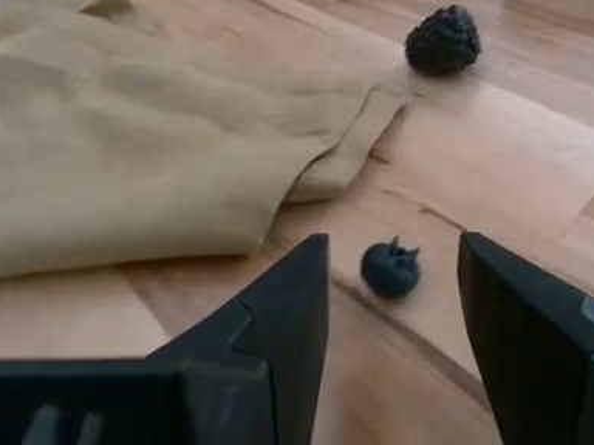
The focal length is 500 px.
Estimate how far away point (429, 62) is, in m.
0.18
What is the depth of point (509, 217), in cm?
14.3
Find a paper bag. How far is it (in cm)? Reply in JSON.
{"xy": [81, 153], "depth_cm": 18.0}
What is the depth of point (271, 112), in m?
0.18
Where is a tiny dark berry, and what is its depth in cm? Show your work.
Position in the image: (389, 268)
Edge pixels: (361, 268), (419, 268)
Size in the image = 419 - 361 = 58 px
Real size ~ 1.5 cm
Distance = focal length * real size / size in the image = 500 * 1.5 / 58 = 12.9 cm
